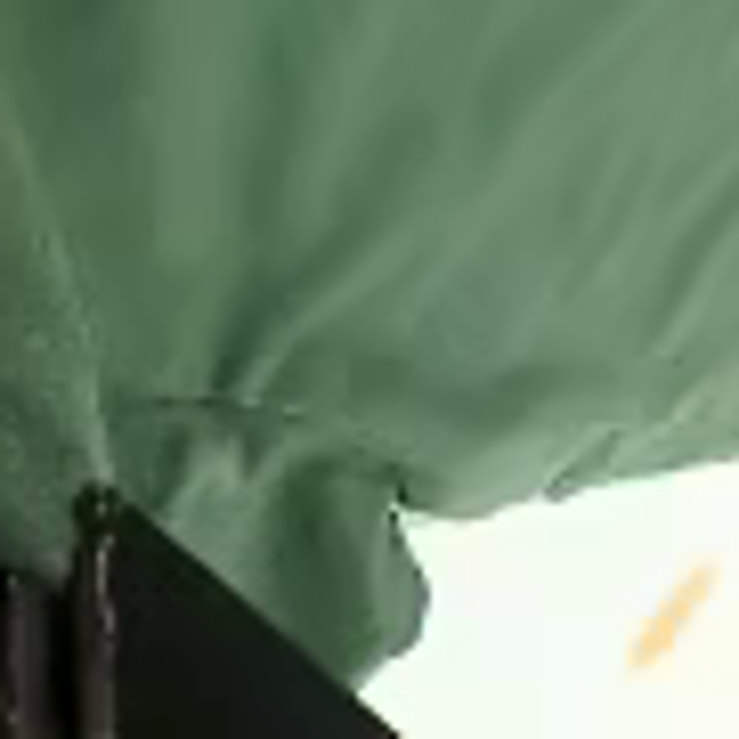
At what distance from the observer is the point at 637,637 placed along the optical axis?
0.523 m

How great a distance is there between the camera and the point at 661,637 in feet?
1.765

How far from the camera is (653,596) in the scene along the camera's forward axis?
0.515 metres

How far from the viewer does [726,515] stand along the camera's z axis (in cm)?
52.4

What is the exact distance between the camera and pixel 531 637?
0.467 meters

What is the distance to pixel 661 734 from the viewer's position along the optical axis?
1.934 feet

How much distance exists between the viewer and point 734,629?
1.916 ft

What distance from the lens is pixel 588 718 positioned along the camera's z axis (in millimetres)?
532
